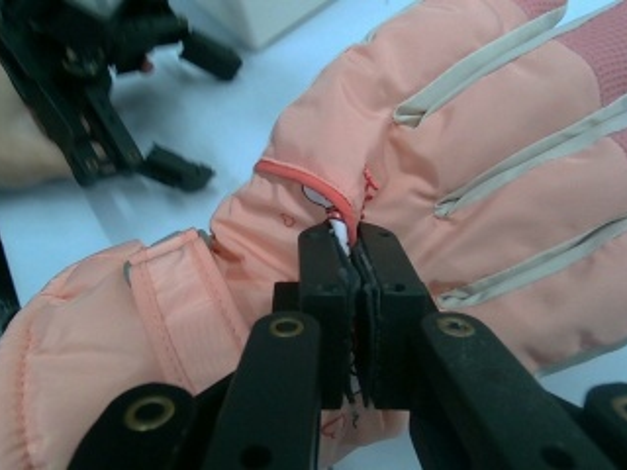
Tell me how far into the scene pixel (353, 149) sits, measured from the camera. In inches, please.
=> 5.0 inches
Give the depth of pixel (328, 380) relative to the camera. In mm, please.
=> 79 millimeters
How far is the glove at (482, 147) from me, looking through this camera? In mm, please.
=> 123 millimeters
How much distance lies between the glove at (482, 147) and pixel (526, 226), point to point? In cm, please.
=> 2.5 centimeters
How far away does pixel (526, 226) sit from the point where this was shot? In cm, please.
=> 11.6 centimeters
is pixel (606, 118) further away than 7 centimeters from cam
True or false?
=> true
